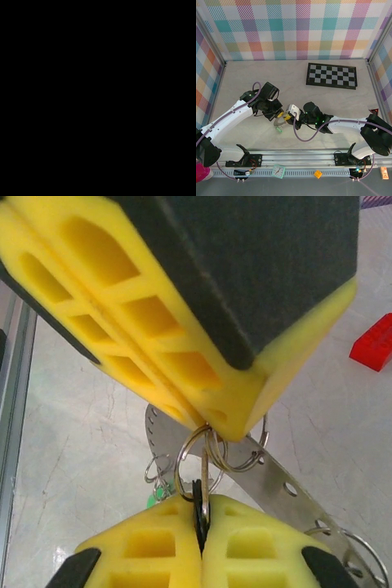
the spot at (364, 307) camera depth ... 0.372 m.
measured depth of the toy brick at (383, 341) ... 0.303 m.
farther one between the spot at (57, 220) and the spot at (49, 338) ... The spot at (49, 338).
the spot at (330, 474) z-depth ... 0.240 m.
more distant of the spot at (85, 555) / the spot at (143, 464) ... The spot at (143, 464).
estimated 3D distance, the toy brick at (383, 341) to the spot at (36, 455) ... 0.331 m.
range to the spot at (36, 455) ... 0.270 m.
